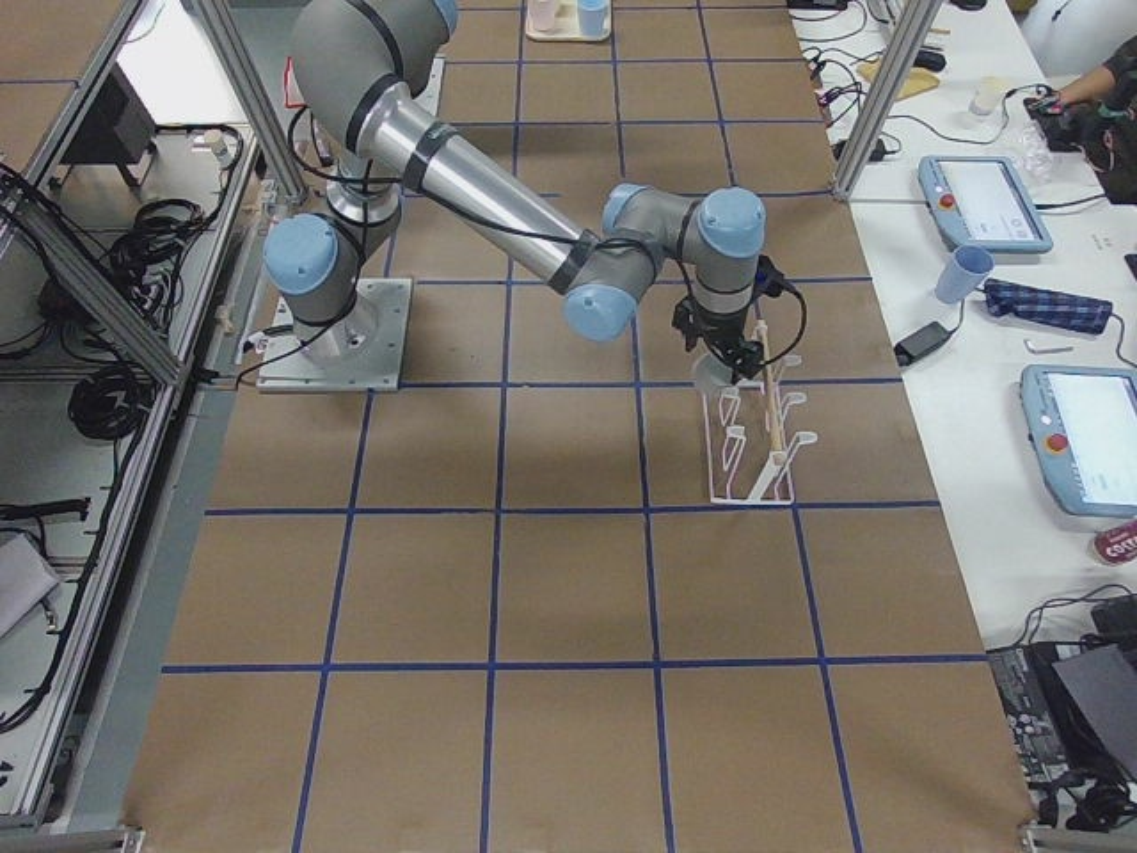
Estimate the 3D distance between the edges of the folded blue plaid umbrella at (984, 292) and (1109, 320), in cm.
23.9
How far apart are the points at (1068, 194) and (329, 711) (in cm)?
185.5
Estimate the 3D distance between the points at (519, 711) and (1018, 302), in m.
1.231
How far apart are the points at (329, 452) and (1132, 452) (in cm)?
140.7
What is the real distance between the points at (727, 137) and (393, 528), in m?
1.137
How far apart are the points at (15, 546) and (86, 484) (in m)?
0.213
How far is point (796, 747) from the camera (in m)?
0.889
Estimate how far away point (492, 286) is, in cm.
129.4
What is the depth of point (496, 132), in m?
1.520
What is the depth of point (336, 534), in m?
1.043
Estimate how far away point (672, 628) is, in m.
0.971
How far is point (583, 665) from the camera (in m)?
0.945
